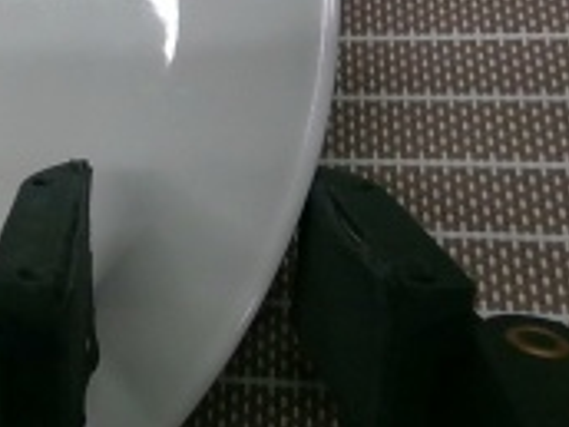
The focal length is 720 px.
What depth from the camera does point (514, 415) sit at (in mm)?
66

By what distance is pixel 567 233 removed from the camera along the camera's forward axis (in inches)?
4.99

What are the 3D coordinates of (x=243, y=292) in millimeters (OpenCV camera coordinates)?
(-6, 10, 93)

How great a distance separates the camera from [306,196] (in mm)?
95

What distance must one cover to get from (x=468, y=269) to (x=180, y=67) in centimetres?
5.7

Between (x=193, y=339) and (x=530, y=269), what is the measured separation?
2.37 inches

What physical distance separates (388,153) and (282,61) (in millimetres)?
38

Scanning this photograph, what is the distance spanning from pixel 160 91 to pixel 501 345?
6.1 cm

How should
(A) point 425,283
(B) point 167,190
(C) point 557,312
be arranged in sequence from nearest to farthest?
(A) point 425,283 < (B) point 167,190 < (C) point 557,312

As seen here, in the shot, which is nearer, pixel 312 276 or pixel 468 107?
pixel 312 276

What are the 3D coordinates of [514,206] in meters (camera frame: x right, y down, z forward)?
(0.037, -0.001, 0.129)

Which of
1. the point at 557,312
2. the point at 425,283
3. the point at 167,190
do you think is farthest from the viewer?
the point at 557,312

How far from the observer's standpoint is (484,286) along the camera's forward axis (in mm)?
124

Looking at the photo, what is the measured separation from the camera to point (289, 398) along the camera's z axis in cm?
11.7

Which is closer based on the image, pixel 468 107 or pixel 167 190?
pixel 167 190

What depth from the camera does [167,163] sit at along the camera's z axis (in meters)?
0.103

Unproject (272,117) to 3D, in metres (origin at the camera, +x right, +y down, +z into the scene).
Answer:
(-0.002, -0.013, 0.099)

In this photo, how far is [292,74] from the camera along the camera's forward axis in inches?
3.88

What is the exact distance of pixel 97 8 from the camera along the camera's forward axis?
12.0 cm

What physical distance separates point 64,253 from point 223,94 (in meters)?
0.039

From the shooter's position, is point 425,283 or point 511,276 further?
point 511,276

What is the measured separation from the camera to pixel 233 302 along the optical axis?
9.3cm

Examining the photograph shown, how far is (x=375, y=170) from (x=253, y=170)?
0.126ft
